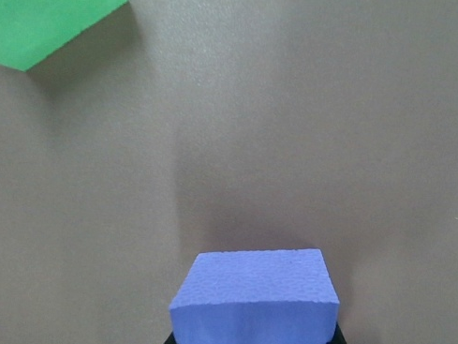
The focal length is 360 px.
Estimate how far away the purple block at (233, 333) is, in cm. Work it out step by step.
Real size ≈ 5.2 cm
Edge pixels: (174, 333), (332, 333)
Apparent size = 332 - 174 = 158 px
Depth = focal length · real size / apparent size = 360 · 5.2 / 158 = 11.8 cm
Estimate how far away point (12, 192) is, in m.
0.173
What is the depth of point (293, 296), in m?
0.120
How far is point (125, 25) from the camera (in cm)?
16.5
